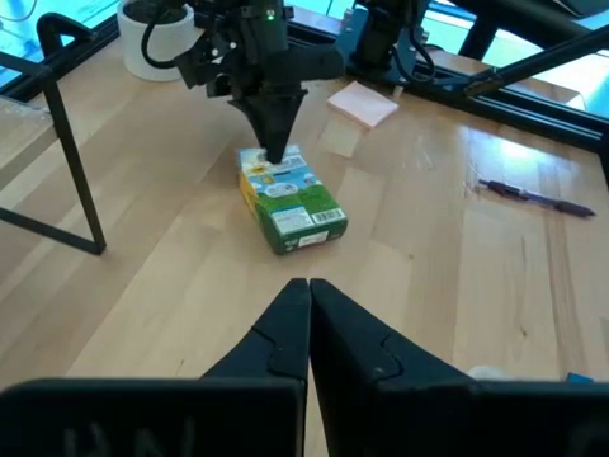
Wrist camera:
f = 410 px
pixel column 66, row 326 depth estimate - 31 cm
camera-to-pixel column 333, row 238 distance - 41 cm
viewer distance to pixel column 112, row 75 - 53 cm
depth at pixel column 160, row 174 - 43 cm
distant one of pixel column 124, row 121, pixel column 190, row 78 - Pixel column 124, row 121
